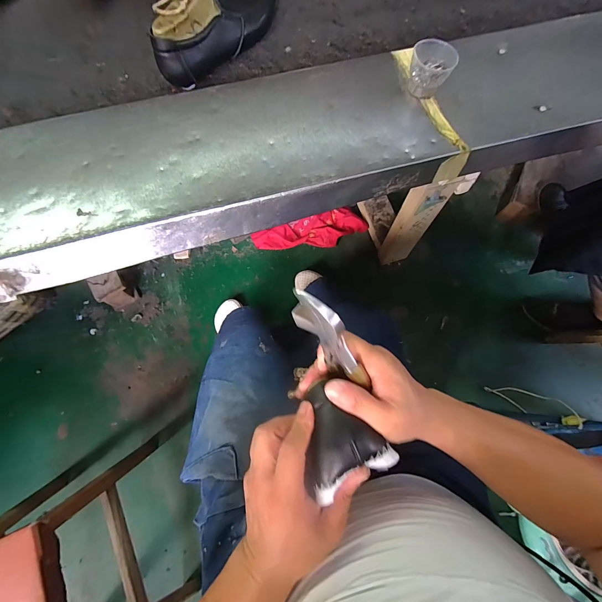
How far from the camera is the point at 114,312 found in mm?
1090

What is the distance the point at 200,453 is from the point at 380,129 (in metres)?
0.55

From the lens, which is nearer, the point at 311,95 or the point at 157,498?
the point at 311,95

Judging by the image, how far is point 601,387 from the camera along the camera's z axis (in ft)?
3.32

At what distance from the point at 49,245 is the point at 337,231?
2.903 ft

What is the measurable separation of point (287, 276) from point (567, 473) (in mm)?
948

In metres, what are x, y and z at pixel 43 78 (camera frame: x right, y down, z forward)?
(-0.457, -0.395, 0.548)

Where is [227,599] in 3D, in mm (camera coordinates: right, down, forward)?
(-61, 248, 257)

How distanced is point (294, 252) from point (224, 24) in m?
0.71

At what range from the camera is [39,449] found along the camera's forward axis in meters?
0.93

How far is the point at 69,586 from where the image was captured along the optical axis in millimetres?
818

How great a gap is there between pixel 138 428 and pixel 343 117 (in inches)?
39.85

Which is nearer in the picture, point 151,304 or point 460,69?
point 460,69

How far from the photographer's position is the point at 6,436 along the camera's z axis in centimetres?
94.2

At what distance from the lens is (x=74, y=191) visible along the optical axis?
41.7 cm

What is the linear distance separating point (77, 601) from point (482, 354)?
1.37 metres

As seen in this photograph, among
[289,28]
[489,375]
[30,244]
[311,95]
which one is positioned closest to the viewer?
[30,244]

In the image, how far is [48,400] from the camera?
0.98 metres

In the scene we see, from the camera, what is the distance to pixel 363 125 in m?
0.46

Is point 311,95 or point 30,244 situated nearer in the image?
point 30,244

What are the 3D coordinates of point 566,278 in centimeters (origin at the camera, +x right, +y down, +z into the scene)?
(95.7, -8.1, 111.0)

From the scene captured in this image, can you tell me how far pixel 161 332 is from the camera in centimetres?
106.3

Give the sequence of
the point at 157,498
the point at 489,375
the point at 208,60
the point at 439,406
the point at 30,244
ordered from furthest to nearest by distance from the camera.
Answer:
the point at 489,375 > the point at 157,498 > the point at 208,60 > the point at 30,244 > the point at 439,406
